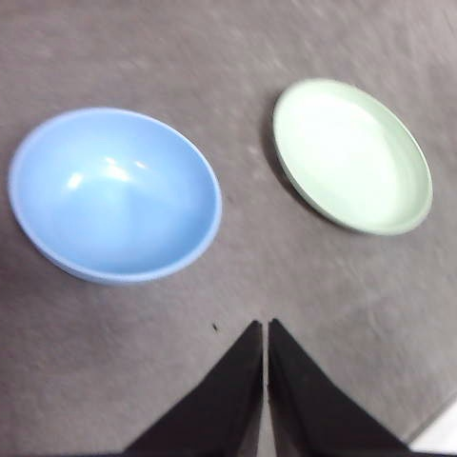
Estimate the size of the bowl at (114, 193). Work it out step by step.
Real span ≈ 13.8 cm
Opposite edges: (9, 198), (220, 191)
Apparent span = √((220 - 9)² + (198 - 191)²) = 211 px
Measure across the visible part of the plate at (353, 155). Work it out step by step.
Real span ≈ 20.1 cm
Opposite edges: (284, 91), (417, 225)
Apparent span = √((417 - 284)² + (225 - 91)²) = 189 px
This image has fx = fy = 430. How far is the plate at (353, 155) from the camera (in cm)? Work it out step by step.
Distance = focal length · real span / apparent span = 430 · 20.1 / 189 = 45.7 cm
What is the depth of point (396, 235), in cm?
47.3
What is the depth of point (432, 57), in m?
0.707
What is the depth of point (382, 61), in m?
0.632
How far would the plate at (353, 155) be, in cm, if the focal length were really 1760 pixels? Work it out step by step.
Distance = focal length · real span / apparent span = 1760 · 20.1 / 189 = 187.2 cm
